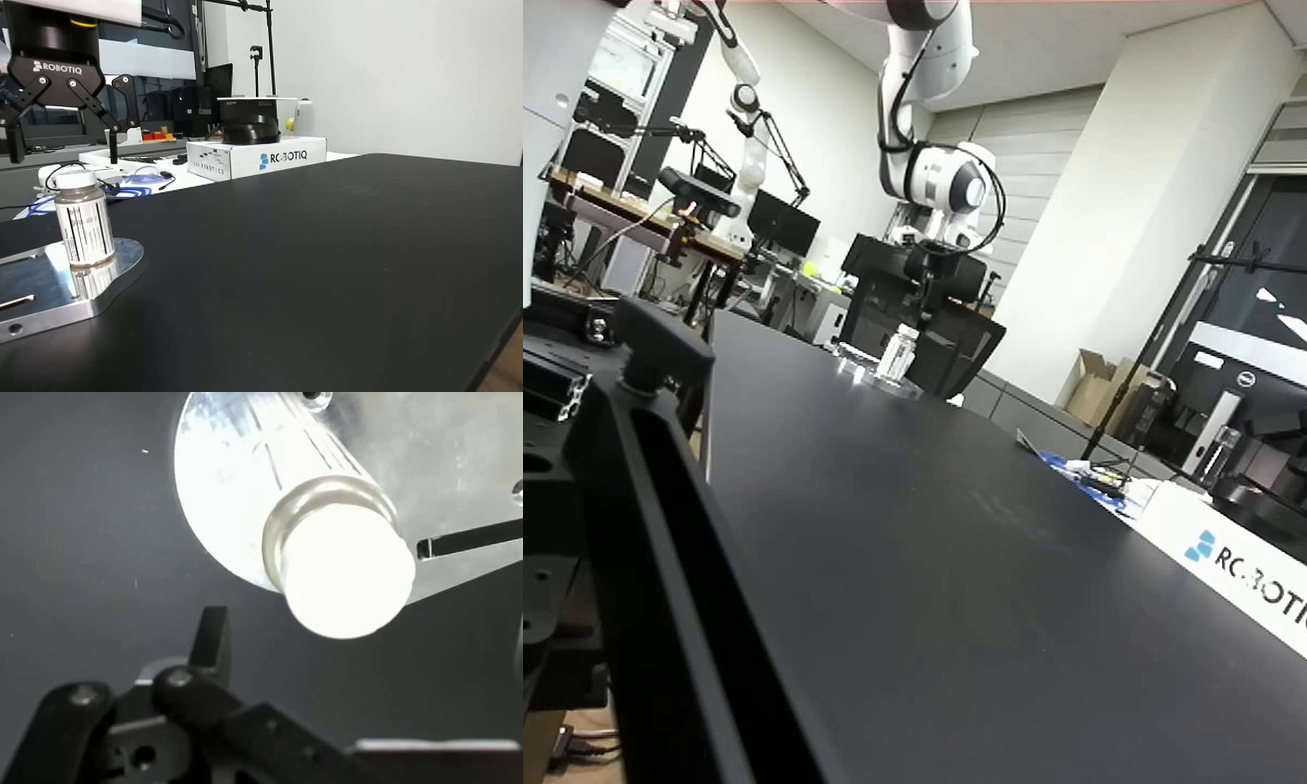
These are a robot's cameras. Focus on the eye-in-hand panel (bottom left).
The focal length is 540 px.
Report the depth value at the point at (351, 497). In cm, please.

17.0 cm

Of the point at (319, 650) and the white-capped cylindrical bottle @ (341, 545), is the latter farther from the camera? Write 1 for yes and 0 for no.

0

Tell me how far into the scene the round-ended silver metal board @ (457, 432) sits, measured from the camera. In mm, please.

255 mm

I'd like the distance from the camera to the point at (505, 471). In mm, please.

267 mm

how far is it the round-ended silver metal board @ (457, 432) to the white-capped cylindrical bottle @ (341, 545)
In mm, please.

135 mm

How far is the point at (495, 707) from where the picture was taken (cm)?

37.4 cm

